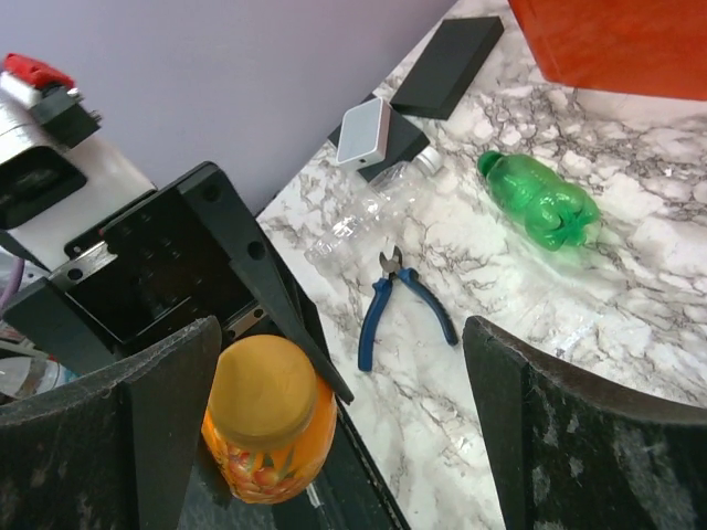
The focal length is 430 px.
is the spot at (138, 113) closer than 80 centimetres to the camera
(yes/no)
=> Yes.
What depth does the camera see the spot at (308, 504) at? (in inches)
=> 18.2
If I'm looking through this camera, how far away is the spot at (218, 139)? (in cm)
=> 70.5
